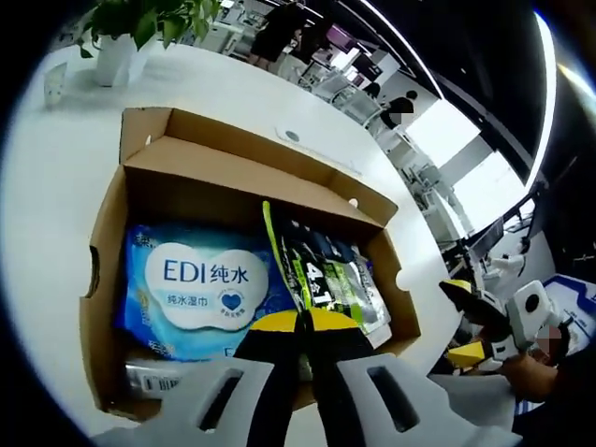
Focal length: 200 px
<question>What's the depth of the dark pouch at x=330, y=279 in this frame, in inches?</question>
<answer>6.6 inches.</answer>
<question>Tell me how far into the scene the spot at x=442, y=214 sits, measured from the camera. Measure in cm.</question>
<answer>181.8 centimetres.</answer>
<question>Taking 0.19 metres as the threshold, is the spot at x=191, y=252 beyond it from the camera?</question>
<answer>No.</answer>
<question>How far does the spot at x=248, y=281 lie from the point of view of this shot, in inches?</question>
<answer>6.5 inches.</answer>
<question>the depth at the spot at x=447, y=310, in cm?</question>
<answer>45.7 centimetres.</answer>
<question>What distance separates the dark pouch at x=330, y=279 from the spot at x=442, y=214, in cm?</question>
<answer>230.6 centimetres.</answer>
